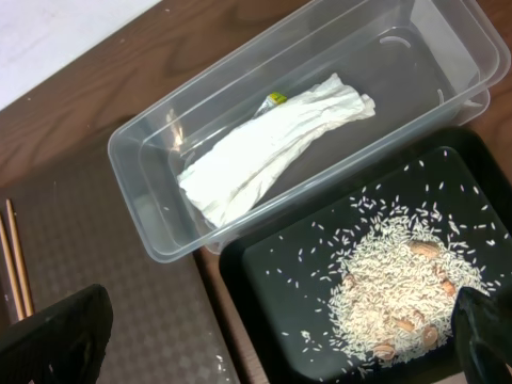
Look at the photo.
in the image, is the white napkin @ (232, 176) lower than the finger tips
No.

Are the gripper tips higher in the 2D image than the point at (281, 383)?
Yes.

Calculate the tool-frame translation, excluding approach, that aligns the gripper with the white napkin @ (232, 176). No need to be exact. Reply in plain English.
The gripper should go 0.05m left and 0.06m down.

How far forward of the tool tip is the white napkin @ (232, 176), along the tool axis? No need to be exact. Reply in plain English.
Still 0.25m.

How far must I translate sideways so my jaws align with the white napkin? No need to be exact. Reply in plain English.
About 0.05m left.

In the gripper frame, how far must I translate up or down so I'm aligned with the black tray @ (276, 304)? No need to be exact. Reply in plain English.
Shift 0.19m down.

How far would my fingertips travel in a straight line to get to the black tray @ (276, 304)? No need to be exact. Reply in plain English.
0.28m in a straight line.

